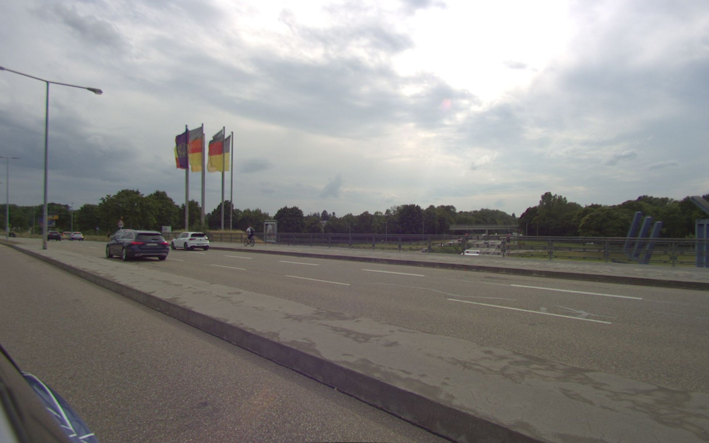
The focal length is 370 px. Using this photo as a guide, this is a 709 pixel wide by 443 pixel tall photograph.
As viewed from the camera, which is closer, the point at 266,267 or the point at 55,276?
the point at 55,276

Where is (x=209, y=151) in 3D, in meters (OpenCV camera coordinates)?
(-24.87, -11.94, 65.81)

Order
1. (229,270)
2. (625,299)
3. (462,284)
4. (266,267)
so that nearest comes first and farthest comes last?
(625,299)
(462,284)
(229,270)
(266,267)

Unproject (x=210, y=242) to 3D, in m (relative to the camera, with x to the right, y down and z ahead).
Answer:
(-10.71, 1.68, 28.42)

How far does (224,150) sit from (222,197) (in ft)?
31.4

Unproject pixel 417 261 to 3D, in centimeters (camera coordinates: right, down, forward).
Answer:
(322, 189, 1742)

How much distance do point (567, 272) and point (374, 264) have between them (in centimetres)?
856

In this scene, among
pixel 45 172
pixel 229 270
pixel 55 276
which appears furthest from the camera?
pixel 45 172

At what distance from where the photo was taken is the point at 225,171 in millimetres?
69952

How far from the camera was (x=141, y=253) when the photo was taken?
15.7m

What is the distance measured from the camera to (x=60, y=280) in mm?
10660

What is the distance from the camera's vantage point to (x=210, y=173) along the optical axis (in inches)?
2838

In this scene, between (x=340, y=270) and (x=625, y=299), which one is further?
(x=340, y=270)

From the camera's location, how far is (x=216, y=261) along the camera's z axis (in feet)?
62.9

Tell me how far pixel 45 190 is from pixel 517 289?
86.5 ft

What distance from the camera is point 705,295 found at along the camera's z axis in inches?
367

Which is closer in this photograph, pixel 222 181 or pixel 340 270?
pixel 340 270

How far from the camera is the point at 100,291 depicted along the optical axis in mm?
8771

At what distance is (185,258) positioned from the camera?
71.1ft

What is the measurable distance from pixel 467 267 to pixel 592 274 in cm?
442

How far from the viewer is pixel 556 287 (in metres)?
10.5

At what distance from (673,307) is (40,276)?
16944mm

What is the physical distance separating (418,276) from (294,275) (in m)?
4.31
